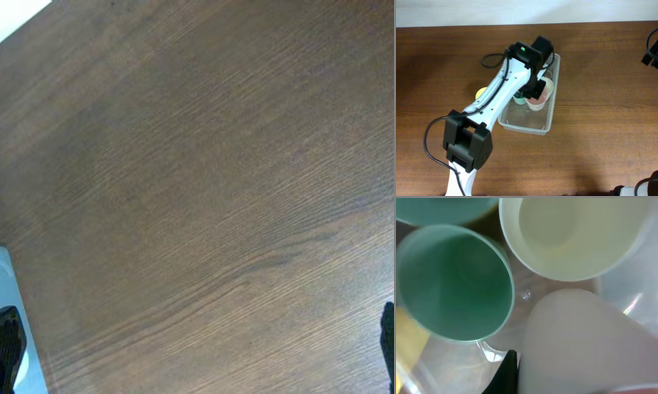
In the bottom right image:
Question: which is nearer, the point at (418,211) or the cream cup at (565,235)
Use a full sentence.
Answer: Of the two, the point at (418,211) and the cream cup at (565,235), the one nearest the camera is the point at (418,211).

Question: Need to know the nearer one: the point at (483,274) or the point at (495,385). Use a full sentence.
Answer: Of the point at (483,274) and the point at (495,385), nearest the camera position is the point at (495,385).

Question: Order the point at (454,357) and the point at (405,232) by distance to the camera: which is closest? Use a full sentence.
Answer: Comparing the point at (454,357) with the point at (405,232), the nearer to the camera is the point at (405,232).

Question: Under 13 cm from the camera, the point at (620,307)? True or false?
Answer: False.

Question: What distance is the point at (656,225) from the camera at? Use a full sentence.
Answer: From the look of it, the point at (656,225) is 17.6 cm from the camera.

Question: Checking: how far is the cream cup at (565,235) from the point at (495,385)? Use a full sentence.
Answer: distance from the cream cup at (565,235) to the point at (495,385) is roughly 15.7 cm

